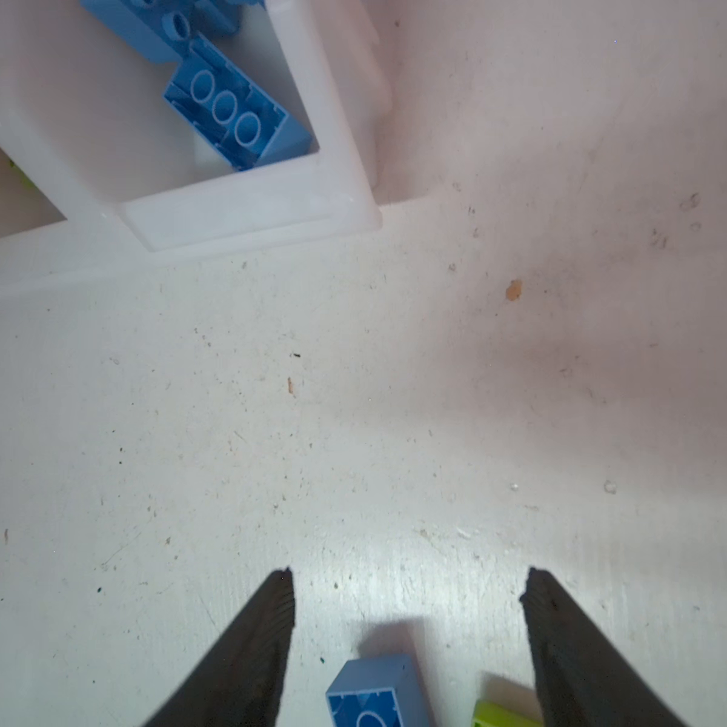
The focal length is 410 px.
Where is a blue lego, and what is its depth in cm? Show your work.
Position in the image: (242, 122)
Opposite edges: (208, 141), (258, 86)
Span in the image = sqrt((258 - 208)^2 + (141 - 86)^2) = 74 px
True span ≈ 3.3 cm
Distance = focal length * true span / span in the image = 410 * 3.3 / 74 = 18.3 cm
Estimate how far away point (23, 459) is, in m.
0.265
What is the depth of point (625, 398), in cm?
14.7
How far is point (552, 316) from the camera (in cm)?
15.5
